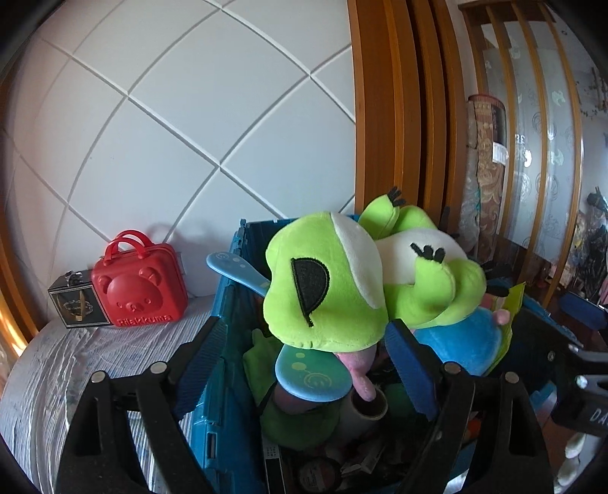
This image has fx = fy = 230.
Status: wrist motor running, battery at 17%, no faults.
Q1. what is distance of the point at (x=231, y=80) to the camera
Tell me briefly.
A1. Depth: 52.5 cm.

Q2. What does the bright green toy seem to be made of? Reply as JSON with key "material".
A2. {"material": "plush fabric"}

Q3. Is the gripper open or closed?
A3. It looks open

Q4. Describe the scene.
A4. A blue bin full of plush toys and other items sits in front of a white wall with a diagonal grid pattern. To its left, a red bear-face case and a small dark box rest on a pale, wrinkled surface. Curved wooden slats stand on the right, and black gripper parts show at the bottom.

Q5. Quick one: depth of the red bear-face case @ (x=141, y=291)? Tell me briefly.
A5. Roughly 54.4 cm from the viewpoint.

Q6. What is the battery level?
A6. 17%

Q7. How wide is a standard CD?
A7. About 12 cm across

